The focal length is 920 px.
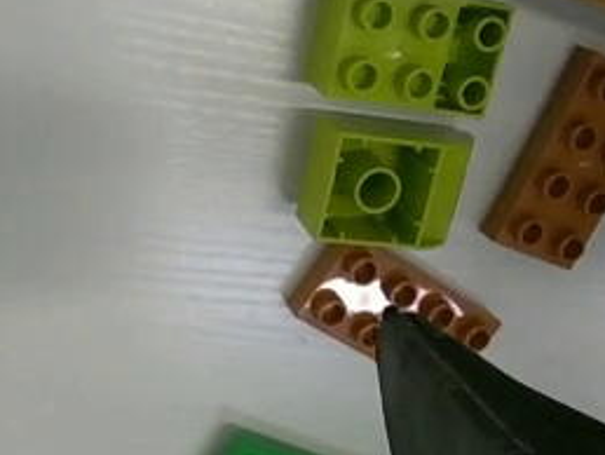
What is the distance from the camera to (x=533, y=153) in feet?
0.928

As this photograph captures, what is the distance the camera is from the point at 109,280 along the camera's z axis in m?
0.263

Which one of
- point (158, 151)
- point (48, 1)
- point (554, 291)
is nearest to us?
point (48, 1)

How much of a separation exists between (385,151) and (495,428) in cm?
17.0

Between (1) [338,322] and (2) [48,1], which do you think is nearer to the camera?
(2) [48,1]

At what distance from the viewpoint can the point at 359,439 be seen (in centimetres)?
31.2

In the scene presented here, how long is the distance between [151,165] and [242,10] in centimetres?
4.9

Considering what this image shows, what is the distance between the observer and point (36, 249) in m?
0.253

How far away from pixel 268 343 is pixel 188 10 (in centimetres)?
10.6

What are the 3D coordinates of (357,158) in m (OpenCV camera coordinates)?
(0.015, -0.019, 0.257)

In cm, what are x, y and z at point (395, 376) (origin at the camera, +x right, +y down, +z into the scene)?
(1.4, 2.3, 14.2)

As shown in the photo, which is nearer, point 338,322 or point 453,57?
point 453,57

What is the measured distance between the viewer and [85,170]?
24.8cm

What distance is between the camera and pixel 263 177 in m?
0.264

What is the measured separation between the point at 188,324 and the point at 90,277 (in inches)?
1.34

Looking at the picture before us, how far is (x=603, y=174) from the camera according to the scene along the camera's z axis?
28.9 centimetres

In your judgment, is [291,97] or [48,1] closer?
[48,1]

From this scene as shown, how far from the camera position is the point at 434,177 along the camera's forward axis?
257mm

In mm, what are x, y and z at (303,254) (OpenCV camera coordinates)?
(0, 8, 278)

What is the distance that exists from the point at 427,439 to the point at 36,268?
0.530ft

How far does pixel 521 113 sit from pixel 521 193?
24 millimetres

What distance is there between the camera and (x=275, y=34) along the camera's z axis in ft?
0.817

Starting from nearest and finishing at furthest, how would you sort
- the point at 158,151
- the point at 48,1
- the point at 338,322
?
the point at 48,1
the point at 158,151
the point at 338,322
